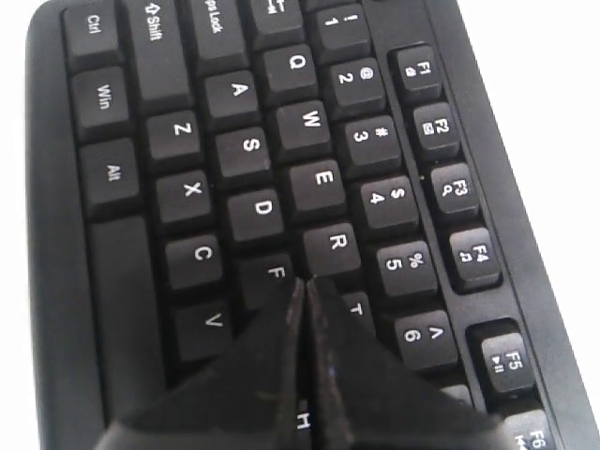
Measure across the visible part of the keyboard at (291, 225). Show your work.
Real size ≈ 14.5 cm
Opposite edges: (29, 225), (529, 225)
Apparent size = 529 - 29 = 500 px
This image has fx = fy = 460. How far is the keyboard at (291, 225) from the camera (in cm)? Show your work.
Distance from the camera = focal length · real size / apparent size = 460 · 14.5 / 500 = 13.3 cm
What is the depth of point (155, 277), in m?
0.13
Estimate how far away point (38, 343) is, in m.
0.13
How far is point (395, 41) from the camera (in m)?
0.14
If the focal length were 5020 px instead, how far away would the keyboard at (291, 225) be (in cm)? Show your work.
Distance from the camera = focal length · real size / apparent size = 5020 · 14.5 / 500 = 145.6 cm
